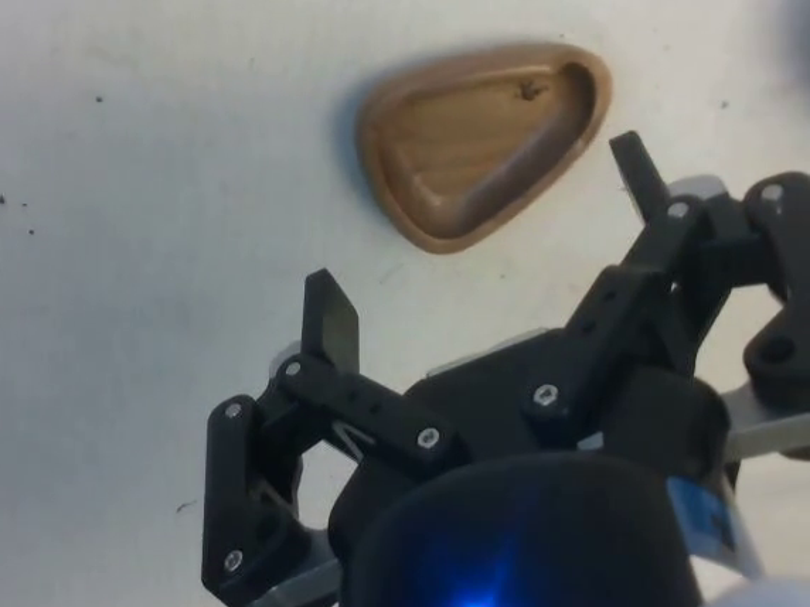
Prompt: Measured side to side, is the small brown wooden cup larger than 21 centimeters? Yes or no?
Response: no

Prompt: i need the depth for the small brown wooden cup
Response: 33.9 centimeters

